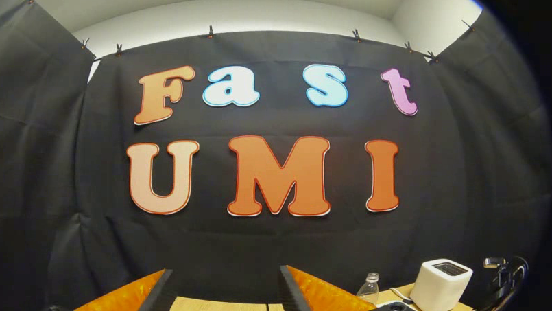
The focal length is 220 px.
* **camera depth of the point at [210, 111]:** 740 mm
* **camera-to-point at [361, 210] distance:** 663 mm
* **viewer distance to the point at [252, 298]:** 602 mm
* **the point at [195, 58] to the point at [395, 259] depth separation:** 212 mm
* **camera-to-point at [128, 124] distance:** 711 mm
